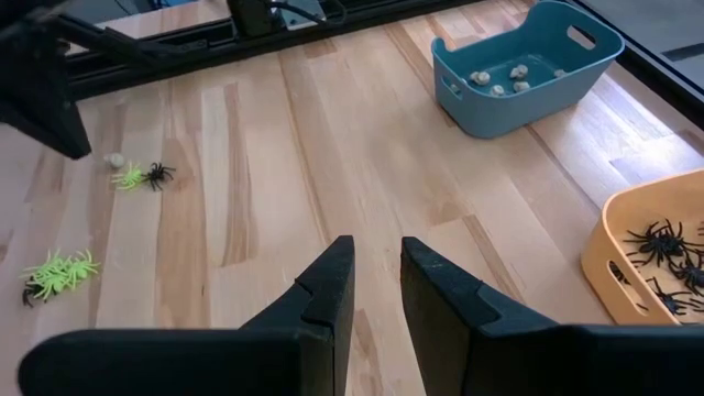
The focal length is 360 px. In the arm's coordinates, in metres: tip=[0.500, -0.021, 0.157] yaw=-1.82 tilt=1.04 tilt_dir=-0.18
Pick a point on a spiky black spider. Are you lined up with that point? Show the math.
Spiky black spider: pixel (663, 243)
Where the gripper would land if it went straight down: (396, 373)
Error right in the image ≈ 0.197 m
Error up in the image ≈ 0.077 m
Image right, in the arm's axes = (cos(yaw), sin(yaw)) = (cos(-1.82), sin(-1.82)) = (-0.247, -0.969)
Image up, in the arm's axes = (-sin(yaw), cos(yaw)) = (0.969, -0.247)
Move = error right · image right + error up · image up = 0.197 · (-0.247, -0.969) + 0.077 · (0.969, -0.247) = (0.026, -0.210) m
New position = tip + move = (0.500, -0.021) + (0.026, -0.210) = (0.526, -0.231) m
Distance to move = √(0.026² + (-0.210)²) = 0.212 m
Lined up (within 0.02 m)? 0.212 ≥ 0.02, so no
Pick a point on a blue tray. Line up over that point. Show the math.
Blue tray: pixel (536, 45)
Where the gripper would land if it went straight down: (396, 373)
Error right in the image ≈ 0.175 m
Error up in the image ≈ 0.307 m
Image right, in the arm's axes = (cos(yaw), sin(yaw)) = (cos(-1.82), sin(-1.82)) = (-0.247, -0.969)
Image up, in the arm's axes = (-sin(yaw), cos(yaw)) = (0.969, -0.247)
Move = error right · image right + error up · image up = 0.175 · (-0.247, -0.969) + 0.307 · (0.969, -0.247) = (0.254, -0.245) m
New position = tip + move = (0.500, -0.021) + (0.254, -0.245) = (0.754, -0.266) m
Distance to move = √(0.254² + (-0.245)²) = 0.353 m
Already lined up (within 0.02 m)? 0.353 ≥ 0.02, so no
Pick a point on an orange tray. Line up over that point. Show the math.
Orange tray: pixel (668, 198)
Where the gripper would land if it went straight down: (396, 373)
Error right in the image ≈ 0.193 m
Error up in the image ≈ 0.094 m
Image right, in the arm's axes = (cos(yaw), sin(yaw)) = (cos(-1.82), sin(-1.82)) = (-0.247, -0.969)
Image up, in the arm's axes = (-sin(yaw), cos(yaw)) = (0.969, -0.247)
Move = error right · image right + error up · image up = 0.193 · (-0.247, -0.969) + 0.094 · (0.969, -0.247) = (0.043, -0.210) m
New position = tip + move = (0.500, -0.021) + (0.043, -0.210) = (0.543, -0.231) m
Distance to move = √(0.043² + (-0.210)²) = 0.214 m
Already lined up (within 0.02 m)? 0.214 ≥ 0.02, so no
